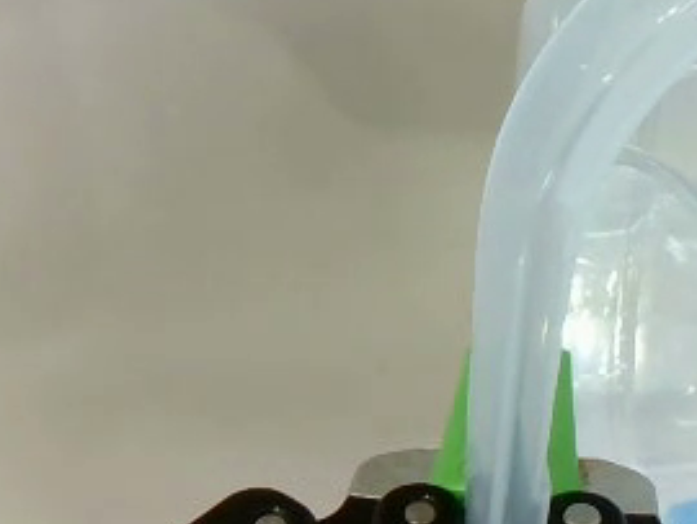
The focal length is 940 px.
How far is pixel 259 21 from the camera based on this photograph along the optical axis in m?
0.291

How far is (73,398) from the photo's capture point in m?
0.361

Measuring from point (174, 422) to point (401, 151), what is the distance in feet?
0.471

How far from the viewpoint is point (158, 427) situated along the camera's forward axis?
36.7cm

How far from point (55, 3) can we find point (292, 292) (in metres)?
0.131

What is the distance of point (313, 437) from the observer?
369 millimetres

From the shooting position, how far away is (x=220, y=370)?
1.162ft

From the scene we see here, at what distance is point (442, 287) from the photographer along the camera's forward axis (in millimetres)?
336

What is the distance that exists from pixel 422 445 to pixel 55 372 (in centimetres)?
14.7

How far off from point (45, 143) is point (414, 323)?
0.147 meters

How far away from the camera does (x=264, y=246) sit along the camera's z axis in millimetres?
329

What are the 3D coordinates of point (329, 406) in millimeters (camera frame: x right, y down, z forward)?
(-8, 56, 362)

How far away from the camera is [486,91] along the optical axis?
11.91 inches

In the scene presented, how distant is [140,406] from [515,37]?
7.88 inches

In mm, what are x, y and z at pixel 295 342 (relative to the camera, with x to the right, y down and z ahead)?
(-20, 30, 348)

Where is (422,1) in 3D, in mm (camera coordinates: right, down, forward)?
(23, -83, 288)

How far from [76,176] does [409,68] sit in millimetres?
121

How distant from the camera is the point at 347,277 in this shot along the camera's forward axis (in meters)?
0.335
